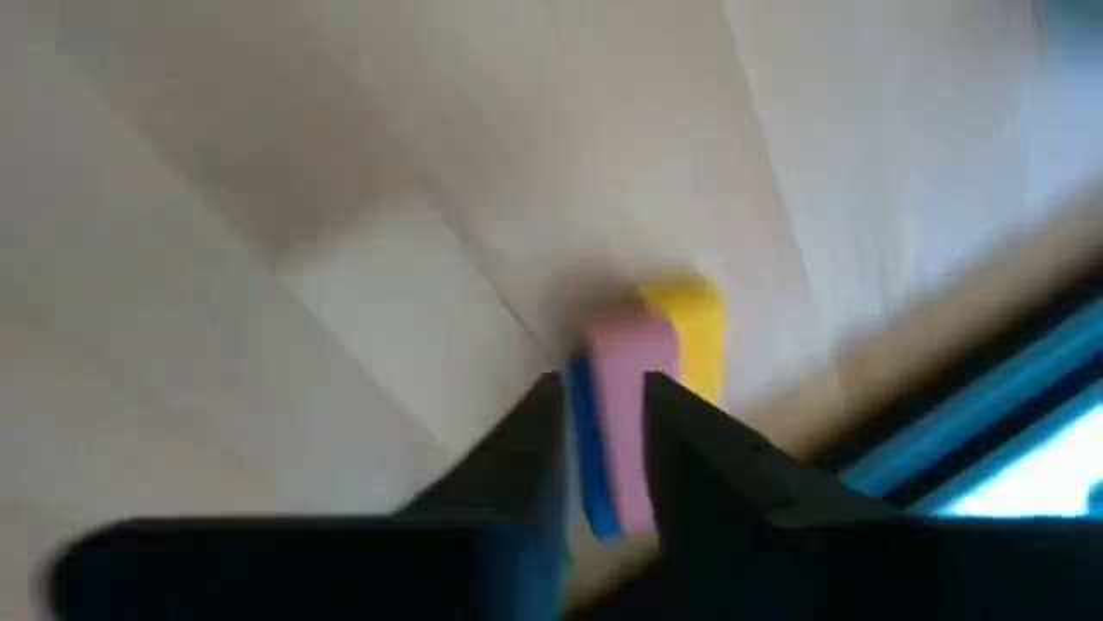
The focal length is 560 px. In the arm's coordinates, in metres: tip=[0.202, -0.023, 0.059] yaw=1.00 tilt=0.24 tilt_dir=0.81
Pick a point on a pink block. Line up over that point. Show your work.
Pink block: pixel (629, 370)
Spot straight below the gripper: (531, 280)
Error right in the image ~ 0.028 m
Error up in the image ~ -0.027 m
Image right, in the arm's axes = (cos(yaw), sin(yaw)) = (cos(1.00), sin(1.00)) = (0.540, 0.841)
Image up, in the arm's axes = (-sin(yaw), cos(yaw)) = (-0.841, 0.540)
Move = error right * image right + error up * image up = 0.028 * (0.540, 0.841) + (-0.027) * (-0.841, 0.540) = (0.038, 0.009) m
Target = tip + move = (0.202, -0.023) + (0.038, 0.009) = (0.240, -0.014) m
Distance to move = sqrt(0.038**2 + 0.009**2) = 0.039 m
Lined up already (within 0.02 m)? 0.039 >= 0.02, so no
